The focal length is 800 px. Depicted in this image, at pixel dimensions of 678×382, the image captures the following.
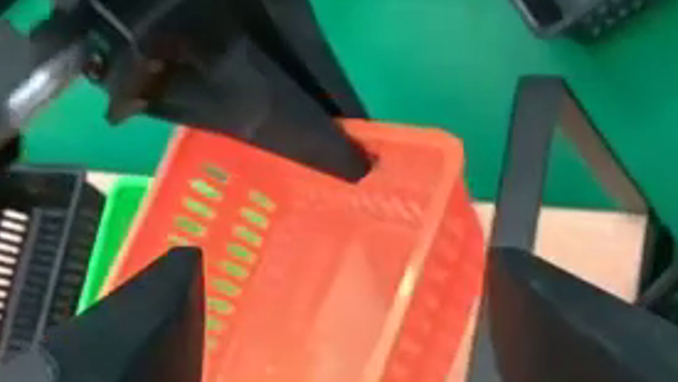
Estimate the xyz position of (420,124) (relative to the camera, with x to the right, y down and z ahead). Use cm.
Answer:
(4.3, -3.6, 43.8)

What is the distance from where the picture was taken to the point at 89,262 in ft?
1.54

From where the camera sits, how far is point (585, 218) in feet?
1.09

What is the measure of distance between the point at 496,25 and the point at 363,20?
0.278 ft

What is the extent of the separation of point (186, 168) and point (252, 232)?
4.7 cm

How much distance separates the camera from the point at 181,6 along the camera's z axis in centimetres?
22.7

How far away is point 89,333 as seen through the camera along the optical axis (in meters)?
0.08

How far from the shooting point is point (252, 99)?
248 mm

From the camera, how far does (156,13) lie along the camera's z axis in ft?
0.73

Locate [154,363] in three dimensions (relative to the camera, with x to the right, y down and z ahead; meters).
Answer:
(-0.018, 0.017, 0.078)

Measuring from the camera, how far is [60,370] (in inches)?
2.78

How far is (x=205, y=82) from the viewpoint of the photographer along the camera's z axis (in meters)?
0.24

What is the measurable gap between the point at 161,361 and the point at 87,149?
0.52 metres

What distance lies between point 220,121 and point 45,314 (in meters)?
0.26

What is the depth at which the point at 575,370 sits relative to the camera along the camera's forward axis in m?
0.08

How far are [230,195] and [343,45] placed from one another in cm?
20.2

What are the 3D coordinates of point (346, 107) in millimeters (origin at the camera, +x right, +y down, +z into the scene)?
(2, -29, 275)
